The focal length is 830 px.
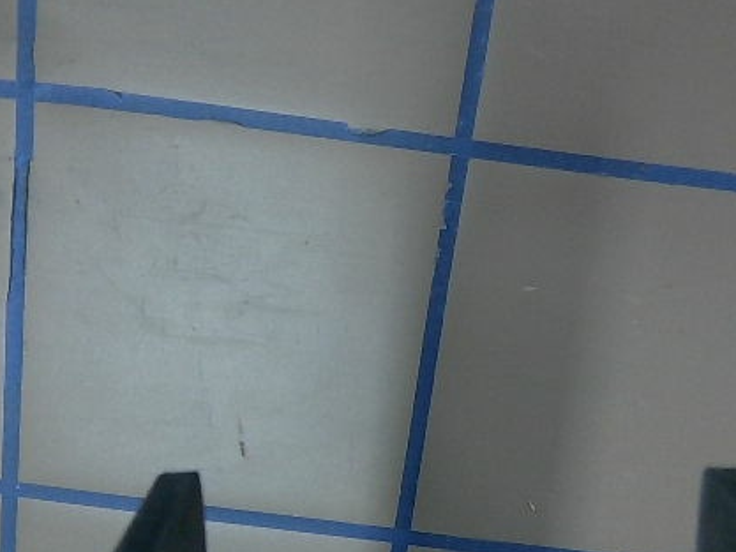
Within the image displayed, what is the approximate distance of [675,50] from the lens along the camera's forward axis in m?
0.439

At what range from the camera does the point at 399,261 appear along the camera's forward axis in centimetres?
46.7

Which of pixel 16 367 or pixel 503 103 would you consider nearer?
pixel 503 103

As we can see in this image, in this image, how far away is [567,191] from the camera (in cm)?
45.6

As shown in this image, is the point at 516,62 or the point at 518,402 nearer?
the point at 516,62

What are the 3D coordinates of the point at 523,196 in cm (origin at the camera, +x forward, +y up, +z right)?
(45.7, 4.4, 8.6)

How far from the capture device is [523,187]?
45.6cm

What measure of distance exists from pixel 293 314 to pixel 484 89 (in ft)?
0.541

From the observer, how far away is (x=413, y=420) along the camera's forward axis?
0.487 meters

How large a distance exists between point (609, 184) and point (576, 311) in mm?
74

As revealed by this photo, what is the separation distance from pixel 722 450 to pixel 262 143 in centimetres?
32.4

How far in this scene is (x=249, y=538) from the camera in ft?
1.661

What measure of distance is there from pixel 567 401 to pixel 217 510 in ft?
0.724

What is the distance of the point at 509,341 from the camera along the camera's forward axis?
1.559 feet

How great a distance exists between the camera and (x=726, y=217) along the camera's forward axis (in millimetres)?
456

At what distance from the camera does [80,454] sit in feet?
1.633

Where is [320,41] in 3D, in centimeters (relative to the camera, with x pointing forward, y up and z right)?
(44.4, 12.5, -2.5)

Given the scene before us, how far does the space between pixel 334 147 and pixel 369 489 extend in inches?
8.07

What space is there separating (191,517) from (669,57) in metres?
0.391

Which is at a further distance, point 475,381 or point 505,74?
point 475,381

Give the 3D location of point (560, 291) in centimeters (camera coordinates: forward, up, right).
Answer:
(46.8, -0.9, 11.0)
